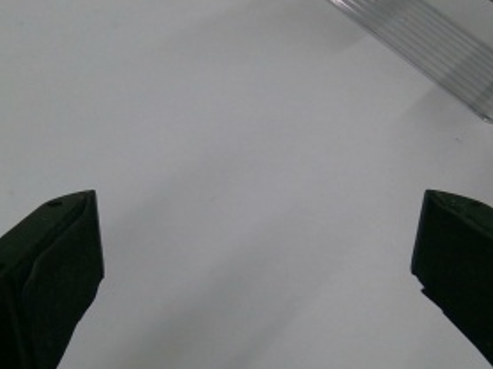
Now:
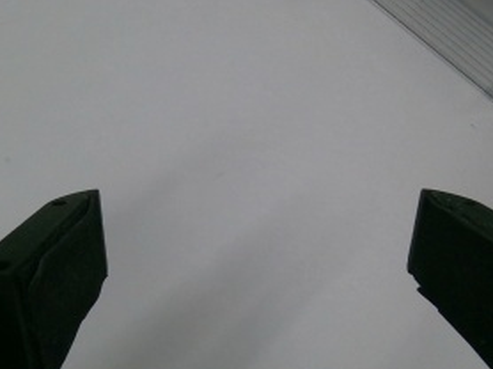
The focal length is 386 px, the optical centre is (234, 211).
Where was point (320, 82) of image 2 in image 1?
[307, 104]
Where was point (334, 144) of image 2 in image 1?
[322, 164]
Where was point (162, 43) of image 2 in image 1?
[155, 74]
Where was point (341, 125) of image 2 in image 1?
[329, 145]
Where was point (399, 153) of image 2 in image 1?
[386, 170]
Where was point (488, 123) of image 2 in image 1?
[473, 136]
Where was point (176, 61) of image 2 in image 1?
[169, 90]
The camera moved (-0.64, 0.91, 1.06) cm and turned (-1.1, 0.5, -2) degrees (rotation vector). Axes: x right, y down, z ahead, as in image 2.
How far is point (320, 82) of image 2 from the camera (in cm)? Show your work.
Match in image 1: (307, 104)
Lens distortion: small
Corrected for the turn = (307, 104) rotated by (1.1, -0.5, 2) degrees = (308, 99)
Shift in y = 99 - 82 = 17 px
Pixels from centre = 99 - 211 = -112 px
Depth = (focal length × move down - pixels from centre × move ahead) / shift = (386 × 0.91 - (-112) × 1.06) / 17 = (351.26 - (-118.72)) / 17 = 469.98 / 17 = 27.6 cm
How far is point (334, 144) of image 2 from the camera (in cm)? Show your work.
Match in image 1: (322, 164)
Lens distortion: small
Corrected for the turn = (322, 164) rotated by (1.1, -0.5, 2) degrees = (320, 160)
Shift in y = 160 - 144 = 16 px
Pixels from centre = 160 - 211 = -51 px
Depth = (focal length × move down - pixels from centre × move ahead) / shift = (386 × 0.91 - (-51) × 1.06) / 16 = (351.26 - (-54.06)) / 16 = 405.32 / 16 = 25.3 cm
